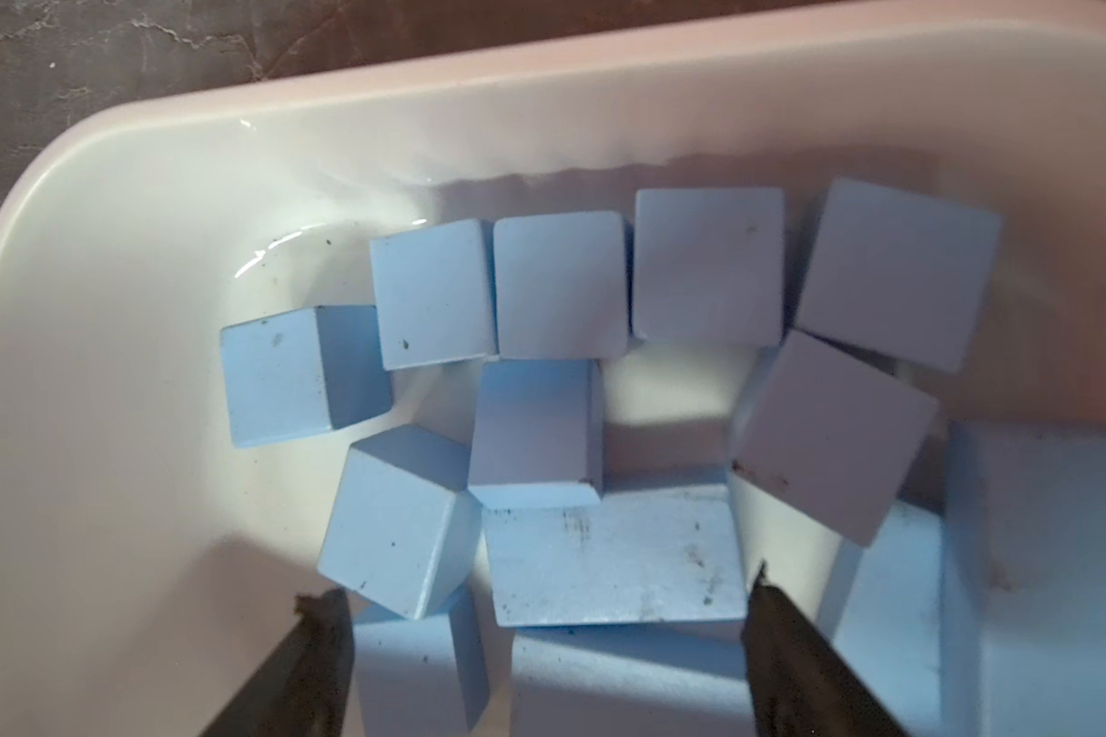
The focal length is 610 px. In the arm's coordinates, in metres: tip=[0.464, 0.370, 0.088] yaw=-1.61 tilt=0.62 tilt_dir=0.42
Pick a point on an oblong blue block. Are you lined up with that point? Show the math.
Oblong blue block: pixel (615, 554)
Going straight down, the gripper lands at: (609, 534)
Gap right in the image ~ 0.001 m
Gap up in the image ~ -0.004 m
Image right, in the arm's axes = (cos(yaw), sin(yaw)) = (cos(-1.61), sin(-1.61)) = (-0.039, -0.999)
Image up, in the arm's axes = (-sin(yaw), cos(yaw)) = (0.999, -0.039)
Move = gap right * image right + gap up * image up = 0.001 * (-0.039, -0.999) + (-0.004) * (0.999, -0.039) = (-0.004, -0.001) m
New position = tip + move = (0.464, 0.370) + (-0.004, -0.001) = (0.460, 0.369) m
Distance to move = sqrt((-0.004)**2 + (-0.001)**2) = 0.004 m
Lined up (within 0.02 m)? 0.004 < 0.02, so yes
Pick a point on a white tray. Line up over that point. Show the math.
White tray: pixel (531, 80)
Going straight down, the gripper lands at: (609, 534)
Gap right in the image ~ -0.003 m
Gap up in the image ~ 0.083 m
Image right, in the arm's axes = (cos(yaw), sin(yaw)) = (cos(-1.61), sin(-1.61)) = (-0.039, -0.999)
Image up, in the arm's axes = (-sin(yaw), cos(yaw)) = (0.999, -0.039)
Move = gap right * image right + gap up * image up = -0.003 * (-0.039, -0.999) + 0.083 * (0.999, -0.039) = (0.083, 0.000) m
New position = tip + move = (0.464, 0.370) + (0.083, 0.000) = (0.547, 0.370) m
Distance to move = sqrt(0.083**2 + 0.000**2) = 0.083 m
Lined up already (within 0.02 m)? 0.083 >= 0.02, so no
